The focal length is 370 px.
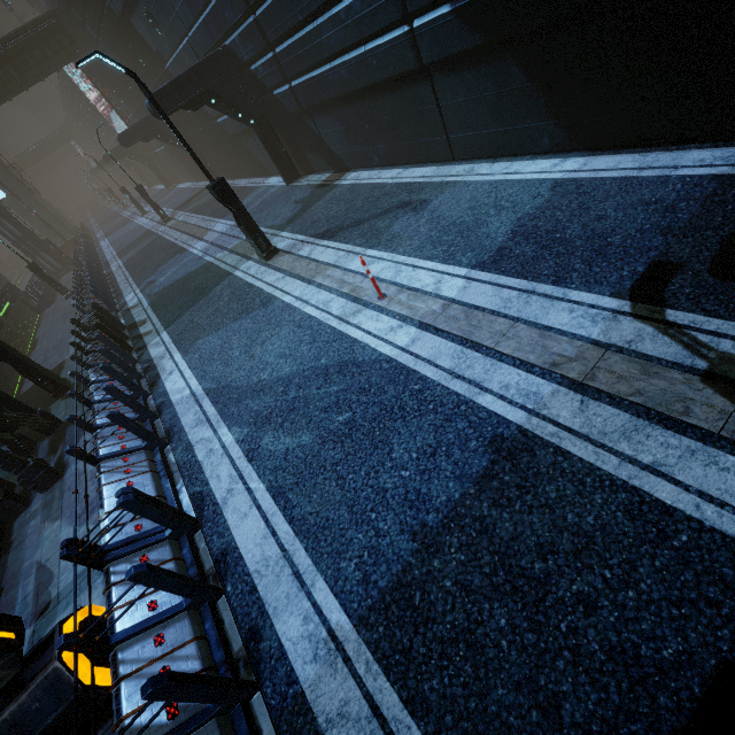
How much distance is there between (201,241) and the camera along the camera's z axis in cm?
1700

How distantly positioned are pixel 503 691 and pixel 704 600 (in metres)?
1.69

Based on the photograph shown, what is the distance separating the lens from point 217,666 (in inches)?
154

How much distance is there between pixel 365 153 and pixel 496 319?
965 cm

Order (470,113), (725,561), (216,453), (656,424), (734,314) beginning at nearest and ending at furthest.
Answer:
(725,561) < (656,424) < (734,314) < (216,453) < (470,113)

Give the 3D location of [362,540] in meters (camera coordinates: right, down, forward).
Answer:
(-0.06, 2.01, 4.27)

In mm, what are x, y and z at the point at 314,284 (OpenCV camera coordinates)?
(-1320, -2059, 9086)

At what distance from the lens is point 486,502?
392cm

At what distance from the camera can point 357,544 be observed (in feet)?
14.0

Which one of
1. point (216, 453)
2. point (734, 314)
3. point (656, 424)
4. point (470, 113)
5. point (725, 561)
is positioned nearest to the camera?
point (725, 561)

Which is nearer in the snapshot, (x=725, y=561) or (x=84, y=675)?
(x=725, y=561)

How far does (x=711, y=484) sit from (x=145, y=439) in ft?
26.7

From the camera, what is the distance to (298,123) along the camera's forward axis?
45.9 ft

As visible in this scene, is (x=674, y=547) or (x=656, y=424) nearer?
(x=674, y=547)

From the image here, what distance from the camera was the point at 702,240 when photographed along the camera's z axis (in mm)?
4820

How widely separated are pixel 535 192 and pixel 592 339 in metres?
4.10

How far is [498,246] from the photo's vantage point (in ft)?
21.9

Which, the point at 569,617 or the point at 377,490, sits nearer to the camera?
the point at 569,617

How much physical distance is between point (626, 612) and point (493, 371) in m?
2.82

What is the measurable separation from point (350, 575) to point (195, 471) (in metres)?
3.72

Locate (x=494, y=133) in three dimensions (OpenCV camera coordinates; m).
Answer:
(2.94, -5.42, 8.52)

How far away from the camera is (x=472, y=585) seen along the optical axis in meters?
3.50

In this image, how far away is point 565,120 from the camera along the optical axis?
722 centimetres
